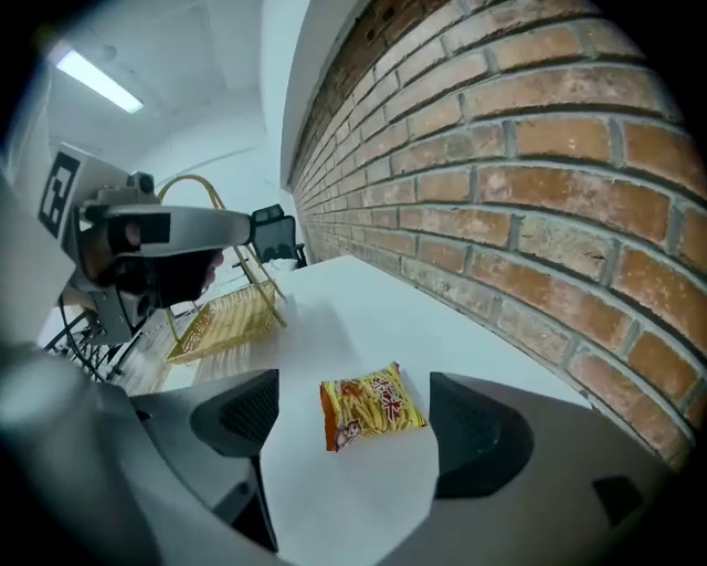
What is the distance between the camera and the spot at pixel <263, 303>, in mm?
I'd estimate 391 mm.
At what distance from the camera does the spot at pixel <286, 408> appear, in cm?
Looks like 18.2 cm.
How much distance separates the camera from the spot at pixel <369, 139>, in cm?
Maybe 32.7 cm.
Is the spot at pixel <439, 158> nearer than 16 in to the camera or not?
Yes.
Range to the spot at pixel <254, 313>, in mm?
361 mm, roughly.
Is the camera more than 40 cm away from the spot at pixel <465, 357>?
No.
